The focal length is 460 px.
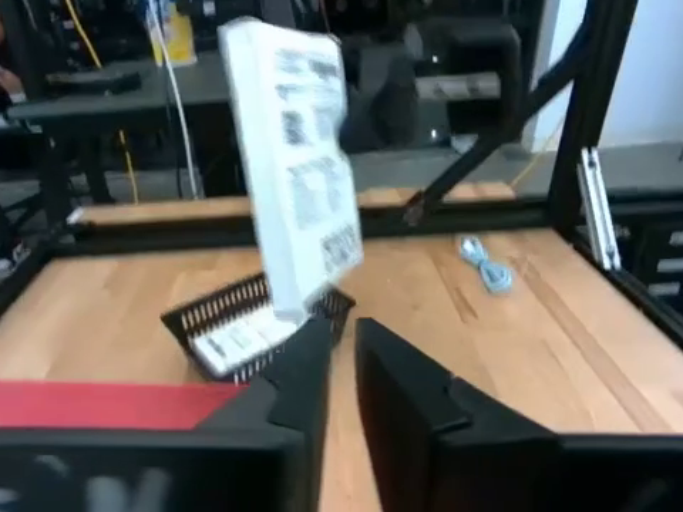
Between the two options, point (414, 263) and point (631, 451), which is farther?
point (414, 263)

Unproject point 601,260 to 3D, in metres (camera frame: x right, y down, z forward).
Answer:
(0.315, 0.006, 0.590)

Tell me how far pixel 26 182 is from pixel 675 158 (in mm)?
3980

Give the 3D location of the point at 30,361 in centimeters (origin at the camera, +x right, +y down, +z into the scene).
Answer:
(-31.9, 10.9, 44.2)

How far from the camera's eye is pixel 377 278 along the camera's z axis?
0.571 m

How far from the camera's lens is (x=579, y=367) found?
0.441m

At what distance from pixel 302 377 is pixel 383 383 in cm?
1.7

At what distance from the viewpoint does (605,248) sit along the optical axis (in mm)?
592

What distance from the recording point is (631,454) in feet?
0.119

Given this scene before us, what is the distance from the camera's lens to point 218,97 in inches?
33.64

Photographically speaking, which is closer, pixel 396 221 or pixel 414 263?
pixel 414 263

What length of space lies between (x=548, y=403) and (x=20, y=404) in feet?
1.409

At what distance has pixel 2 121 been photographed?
1567 millimetres

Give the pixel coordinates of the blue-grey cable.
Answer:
(483, 263)

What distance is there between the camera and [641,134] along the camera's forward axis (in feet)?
10.215

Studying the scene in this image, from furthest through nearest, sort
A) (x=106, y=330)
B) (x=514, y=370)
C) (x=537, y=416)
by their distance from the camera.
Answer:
(x=106, y=330) → (x=514, y=370) → (x=537, y=416)

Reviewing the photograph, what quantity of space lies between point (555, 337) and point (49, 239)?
663mm

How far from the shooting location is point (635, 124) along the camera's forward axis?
3089mm
